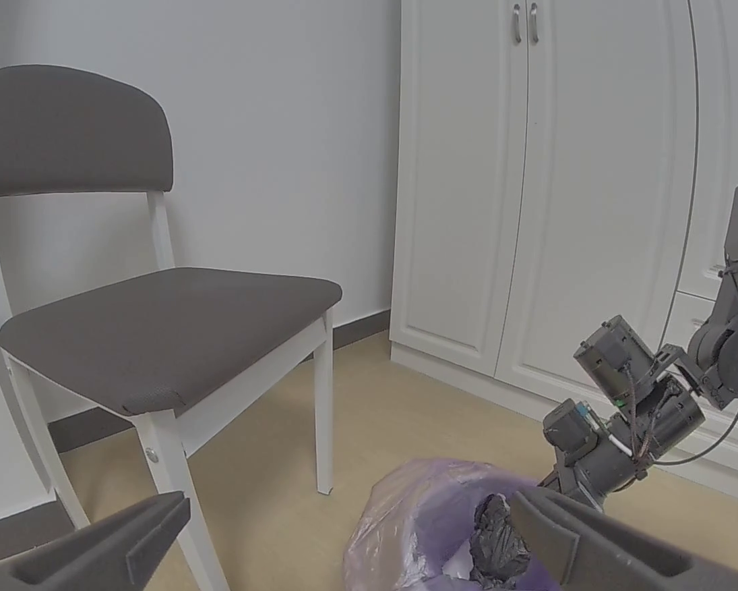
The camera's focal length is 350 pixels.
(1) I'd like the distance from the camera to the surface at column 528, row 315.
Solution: About 34.8 inches
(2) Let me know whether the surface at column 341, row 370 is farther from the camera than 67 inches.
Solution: Nope
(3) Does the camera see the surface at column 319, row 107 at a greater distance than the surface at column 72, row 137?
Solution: Yep
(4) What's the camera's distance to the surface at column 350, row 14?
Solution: About 40.7 inches
